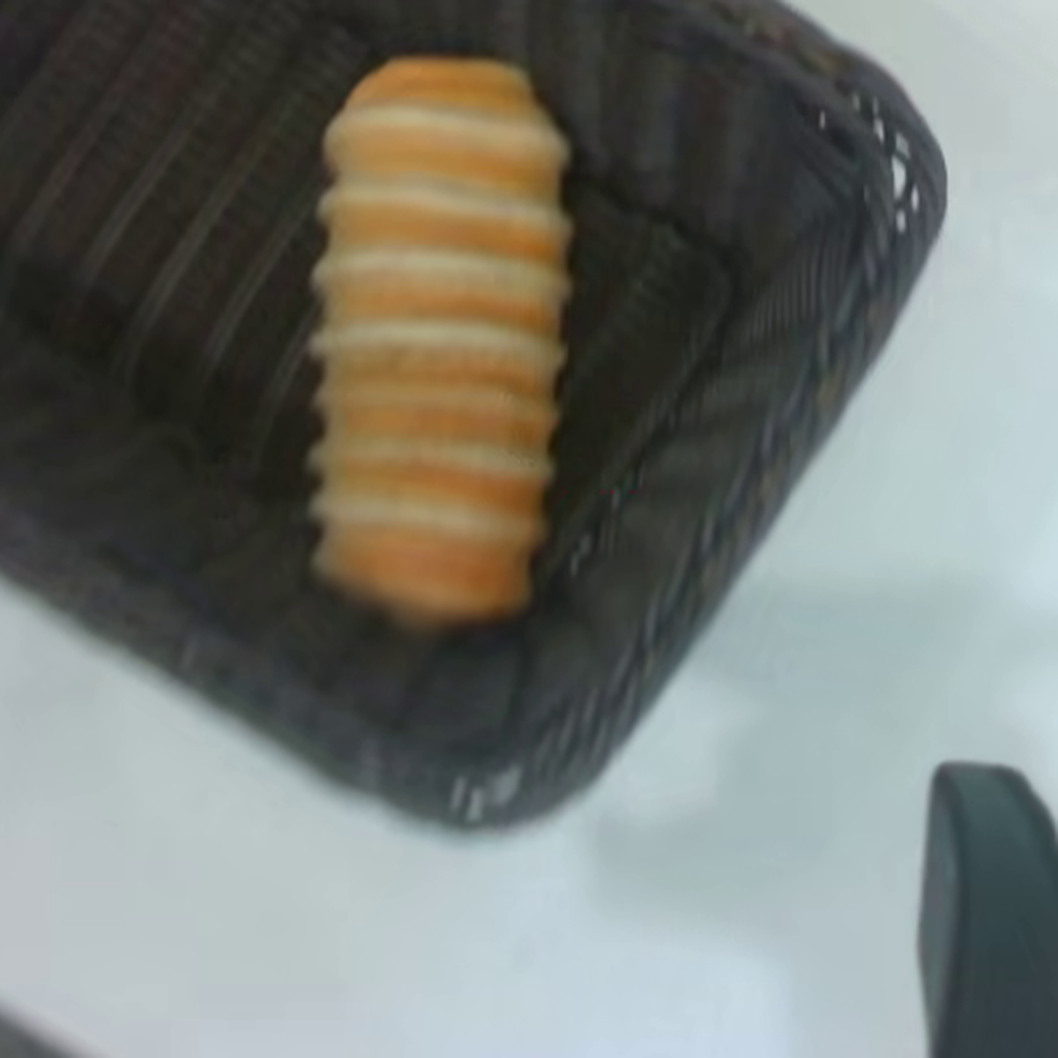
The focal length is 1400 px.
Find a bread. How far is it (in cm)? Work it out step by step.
Pixel: (440, 278)
Opposite edges: (430, 623), (449, 62)
Span in the image = √((449 − 430)² + (623 − 62)²) = 561 px
Actual span ≈ 14.4 cm
Depth = focal length × actual span / span in the image = 1400 × 14.4 / 561 = 35.9 cm
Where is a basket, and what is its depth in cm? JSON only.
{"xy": [116, 179], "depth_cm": 40.4}
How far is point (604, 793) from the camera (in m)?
0.393
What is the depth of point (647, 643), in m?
0.298
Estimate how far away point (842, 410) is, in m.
0.303
